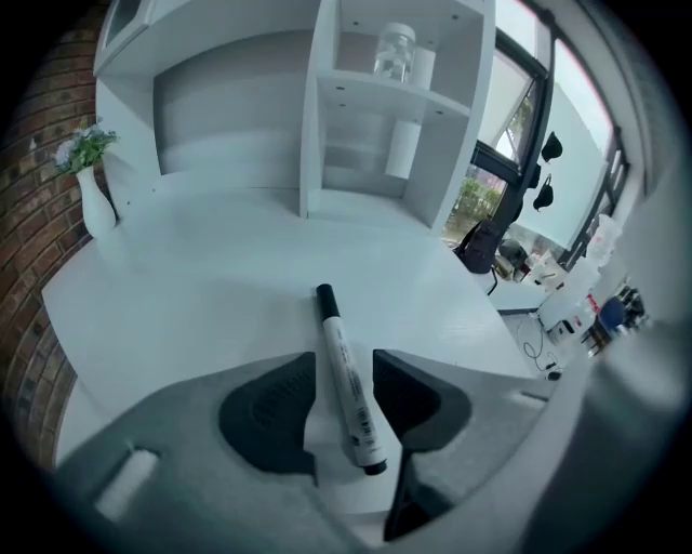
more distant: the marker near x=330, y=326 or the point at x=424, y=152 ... point at x=424, y=152
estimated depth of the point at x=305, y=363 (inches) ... 3
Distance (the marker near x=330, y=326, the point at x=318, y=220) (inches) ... 9
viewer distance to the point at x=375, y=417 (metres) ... 0.09
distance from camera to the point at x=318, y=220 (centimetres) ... 30
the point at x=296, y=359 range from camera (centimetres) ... 9
